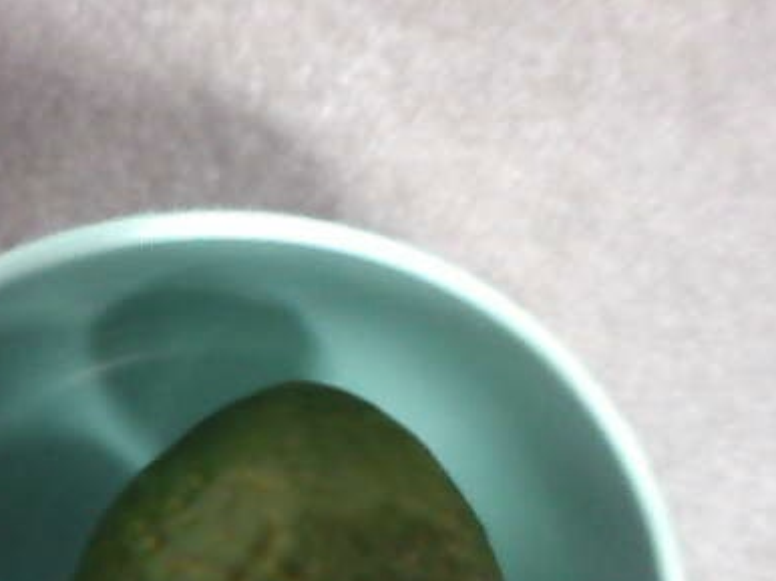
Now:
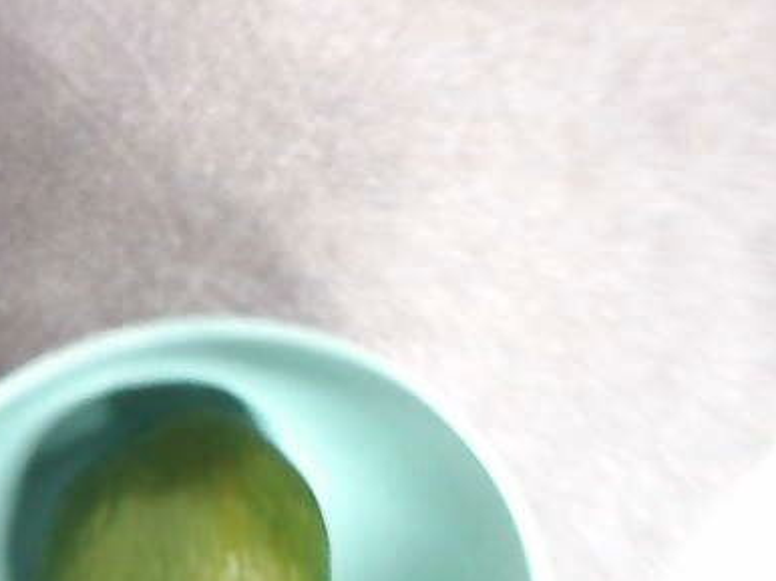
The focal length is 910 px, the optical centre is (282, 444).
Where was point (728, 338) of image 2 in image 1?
out of view
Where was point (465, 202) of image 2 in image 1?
[565, 137]
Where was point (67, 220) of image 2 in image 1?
[77, 145]
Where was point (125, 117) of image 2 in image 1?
[153, 15]
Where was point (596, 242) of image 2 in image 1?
[719, 192]
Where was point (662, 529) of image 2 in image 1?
out of view
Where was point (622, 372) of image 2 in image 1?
[745, 353]
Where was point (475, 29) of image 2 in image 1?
out of view
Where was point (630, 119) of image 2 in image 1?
[762, 44]
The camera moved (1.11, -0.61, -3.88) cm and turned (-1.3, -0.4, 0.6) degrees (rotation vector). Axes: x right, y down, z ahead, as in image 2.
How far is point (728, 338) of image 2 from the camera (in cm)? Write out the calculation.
Match in image 1: out of view, so can't triangulate
Estimated depth ≈ 22.2 cm
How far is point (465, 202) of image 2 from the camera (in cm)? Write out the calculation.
Match in image 1: (565, 137)
Lens distortion: small
Without the rotation = (565, 137) rotated by (1.3, 0.4, -0.6) degrees = (571, 110)
Parallax in x = 571 - 465 = 106 px
Pixels from centre = 571 - 282 = 289 px
Depth = (focal length × move right - pixels from centre × move ahead) / parallax = (910 × 1.11 - 289 × (-3.88)) / 106 = (1010.1 - (-1121.32)) / 106 = 2131.42 / 106 = 20.1 cm
